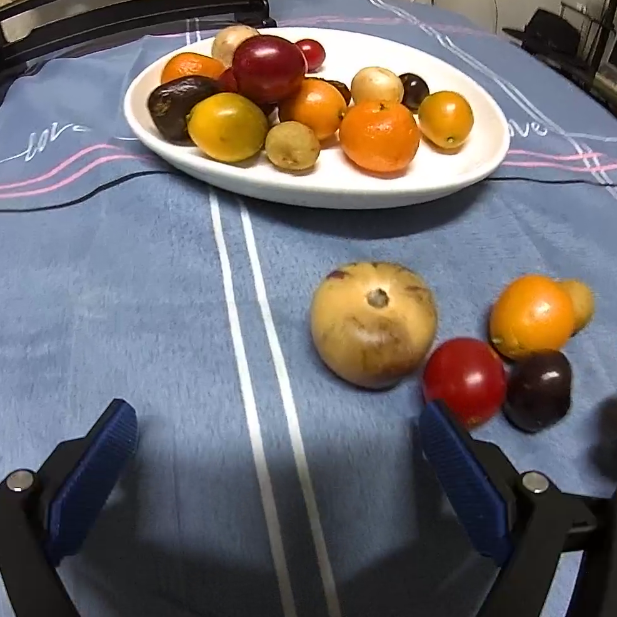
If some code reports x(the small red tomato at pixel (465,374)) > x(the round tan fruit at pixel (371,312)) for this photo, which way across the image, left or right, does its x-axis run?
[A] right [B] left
A
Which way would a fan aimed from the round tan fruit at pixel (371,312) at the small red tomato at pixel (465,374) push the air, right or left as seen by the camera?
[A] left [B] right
B
